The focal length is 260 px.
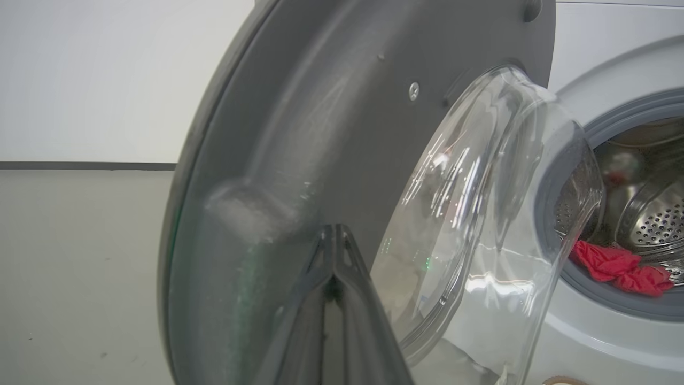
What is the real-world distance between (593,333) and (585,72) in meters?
0.433

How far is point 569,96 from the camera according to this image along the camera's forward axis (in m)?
0.363

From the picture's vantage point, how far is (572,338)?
44.9cm

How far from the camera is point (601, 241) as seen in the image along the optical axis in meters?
0.665

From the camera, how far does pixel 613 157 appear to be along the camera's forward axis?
60.5 centimetres

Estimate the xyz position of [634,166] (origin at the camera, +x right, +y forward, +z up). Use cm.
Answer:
(68.9, 58.3, 9.6)

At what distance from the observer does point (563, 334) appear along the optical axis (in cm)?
45.5

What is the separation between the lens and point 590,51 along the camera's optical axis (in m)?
0.324

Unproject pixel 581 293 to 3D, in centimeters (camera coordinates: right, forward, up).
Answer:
(41.2, 43.5, -15.1)

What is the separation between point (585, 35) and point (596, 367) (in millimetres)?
542

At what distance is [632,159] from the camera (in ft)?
1.906

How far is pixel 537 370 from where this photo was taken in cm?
50.9

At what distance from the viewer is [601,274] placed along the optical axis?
0.436m

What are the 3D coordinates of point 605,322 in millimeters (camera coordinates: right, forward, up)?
(448, 423, -198)

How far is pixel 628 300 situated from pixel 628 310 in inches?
0.67
